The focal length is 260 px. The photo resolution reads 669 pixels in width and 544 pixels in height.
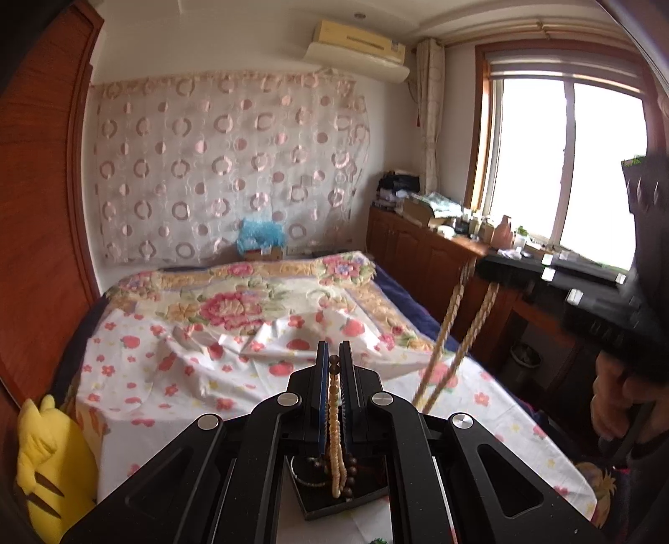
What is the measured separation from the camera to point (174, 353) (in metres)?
0.635

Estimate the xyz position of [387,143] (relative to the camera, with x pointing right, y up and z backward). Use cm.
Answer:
(48.1, 126.8, -202.9)

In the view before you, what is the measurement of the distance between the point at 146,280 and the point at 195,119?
1210 mm

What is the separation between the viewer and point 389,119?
1.921m

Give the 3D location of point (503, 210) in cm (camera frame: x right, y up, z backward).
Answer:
(129.8, 56.8, -161.0)

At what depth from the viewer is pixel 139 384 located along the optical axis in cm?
53.0

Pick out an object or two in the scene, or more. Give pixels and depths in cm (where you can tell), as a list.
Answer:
- cream bead necklace (336,422)
- floral quilt (234,305): 105.3 cm
- dark jewelry tray (333,503)
- yellow plush toy (46,456)

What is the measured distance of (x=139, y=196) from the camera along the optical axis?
56.16 inches

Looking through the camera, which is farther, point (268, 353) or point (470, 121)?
point (470, 121)

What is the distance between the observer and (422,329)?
3.375 ft

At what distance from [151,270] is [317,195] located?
1.376 metres

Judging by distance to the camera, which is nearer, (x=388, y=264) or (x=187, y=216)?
(x=187, y=216)

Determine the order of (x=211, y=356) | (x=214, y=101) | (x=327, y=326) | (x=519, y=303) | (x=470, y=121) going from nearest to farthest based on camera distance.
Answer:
(x=211, y=356) < (x=327, y=326) < (x=519, y=303) < (x=214, y=101) < (x=470, y=121)

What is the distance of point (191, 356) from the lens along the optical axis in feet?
2.112

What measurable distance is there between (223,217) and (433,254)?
1566 millimetres

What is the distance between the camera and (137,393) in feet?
1.619

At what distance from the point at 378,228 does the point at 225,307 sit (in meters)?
1.565

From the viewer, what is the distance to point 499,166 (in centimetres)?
154.4
